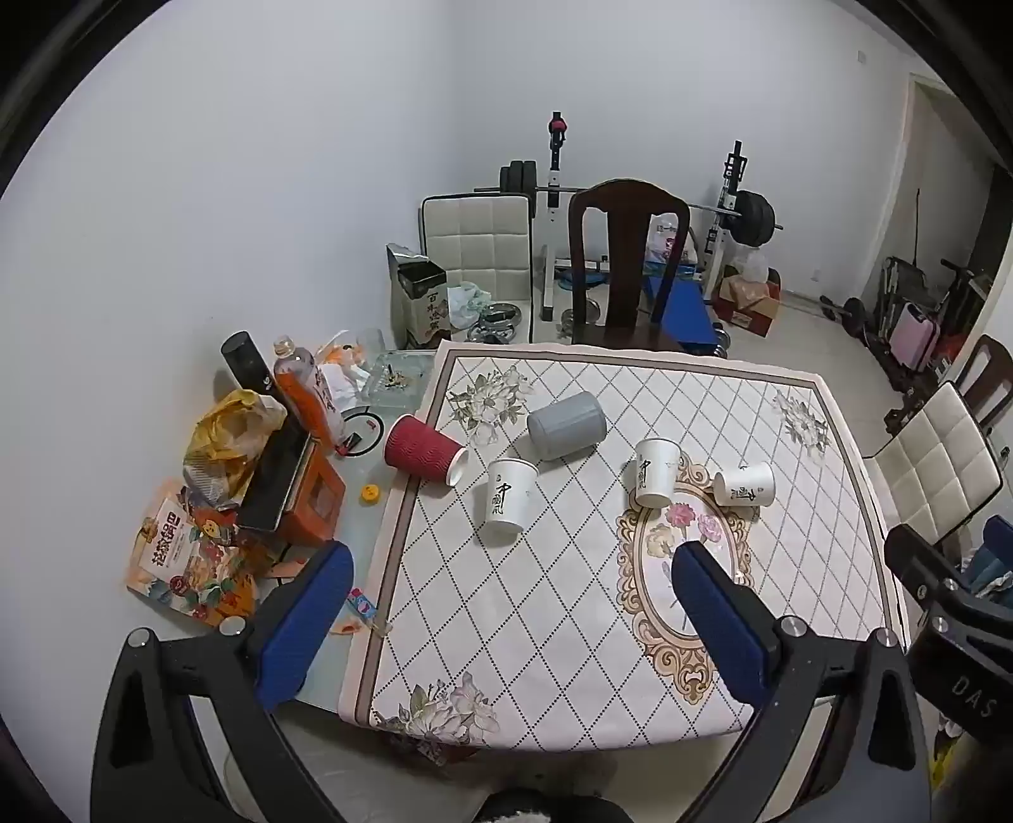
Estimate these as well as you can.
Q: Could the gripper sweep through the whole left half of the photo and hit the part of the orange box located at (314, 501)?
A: yes
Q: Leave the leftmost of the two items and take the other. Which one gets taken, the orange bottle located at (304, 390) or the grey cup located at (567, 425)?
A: the grey cup
